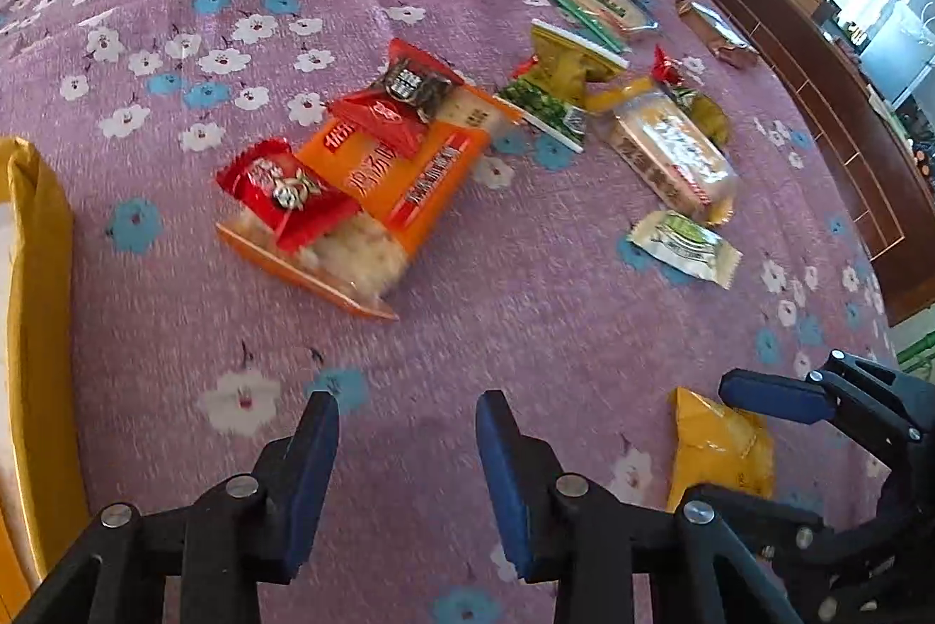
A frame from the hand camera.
> Rotate the picture 90 degrees anticlockwise: which edge, bottom or top, is the red candy wrapper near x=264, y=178 now closer to?
Bottom.
> If the robot turned its wrist camera as little as possible so that the red candy wrapper ended up dead centre, would it turn right or left?
Left.
